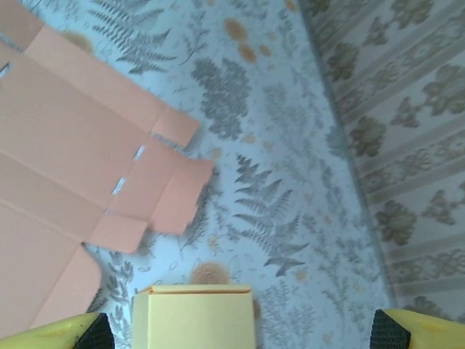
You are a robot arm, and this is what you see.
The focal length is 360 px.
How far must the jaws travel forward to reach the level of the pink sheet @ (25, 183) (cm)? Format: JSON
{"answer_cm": 22.1}
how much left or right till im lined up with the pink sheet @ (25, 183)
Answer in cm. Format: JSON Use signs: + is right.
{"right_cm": -18.9}
